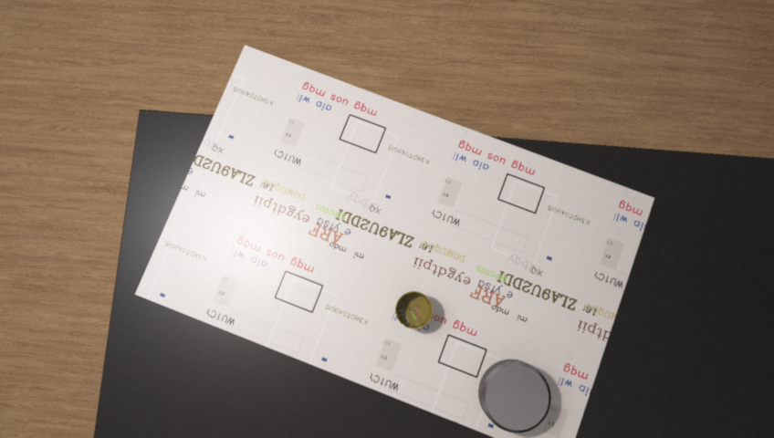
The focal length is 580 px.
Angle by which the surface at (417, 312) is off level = 0 degrees
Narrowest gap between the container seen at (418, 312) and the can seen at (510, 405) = 0.097 m
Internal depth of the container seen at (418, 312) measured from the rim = 0.028 m
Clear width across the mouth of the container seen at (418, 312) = 0.044 m
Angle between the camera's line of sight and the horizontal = 82 degrees
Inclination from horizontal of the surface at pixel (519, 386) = 0 degrees
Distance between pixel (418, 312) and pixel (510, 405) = 0.158 m
